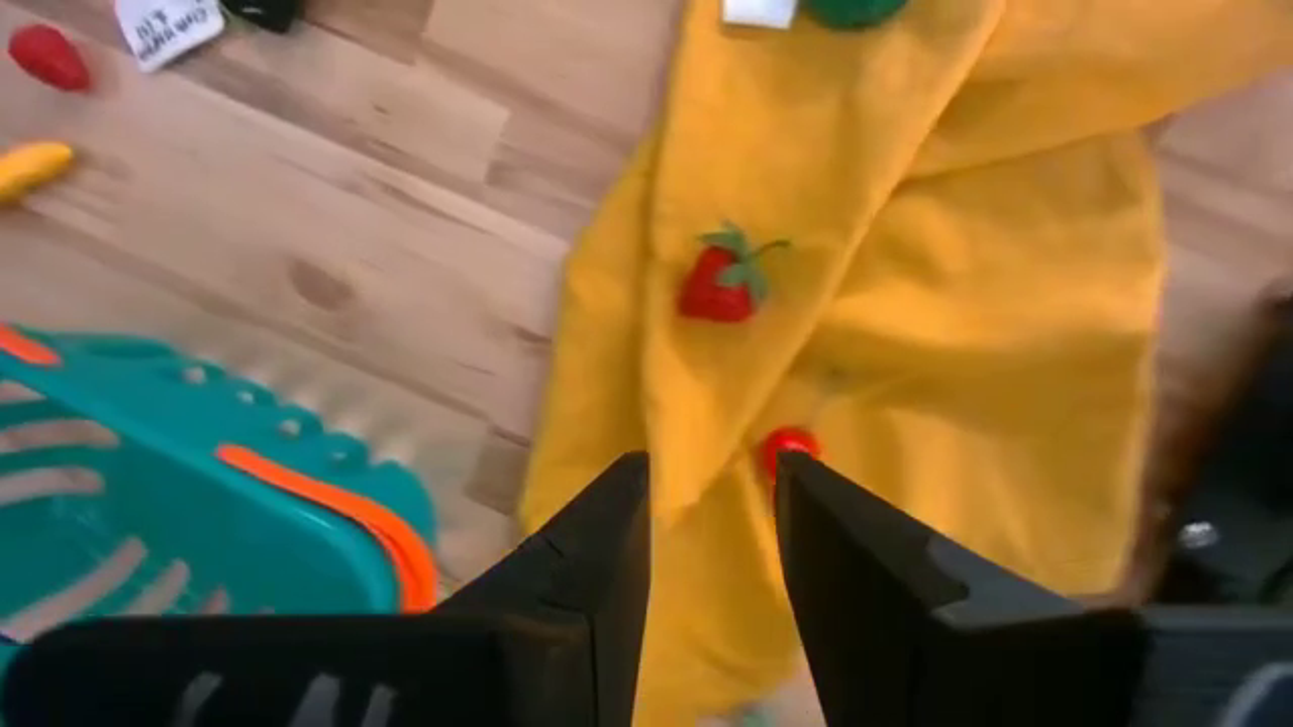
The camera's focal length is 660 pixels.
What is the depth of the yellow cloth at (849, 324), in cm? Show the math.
Actual size ~ 23.8 cm
Opposite edges: (586, 236), (1143, 423)
Apparent size = sqrt((1143 - 586)**2 + (423 - 236)**2) = 588 px
Distance = focal length * actual size / apparent size = 660 * 23.8 / 588 = 26.7 cm
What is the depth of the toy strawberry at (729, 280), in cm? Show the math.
Actual size ~ 3.4 cm
Opposite edges: (714, 320), (745, 239)
Apparent size = sqrt((745 - 714)**2 + (320 - 239)**2) = 87 px
Distance = focal length * actual size / apparent size = 660 * 3.4 / 87 = 25.8 cm
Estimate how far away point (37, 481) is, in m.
0.317
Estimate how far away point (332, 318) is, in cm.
31.2
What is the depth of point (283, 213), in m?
0.307
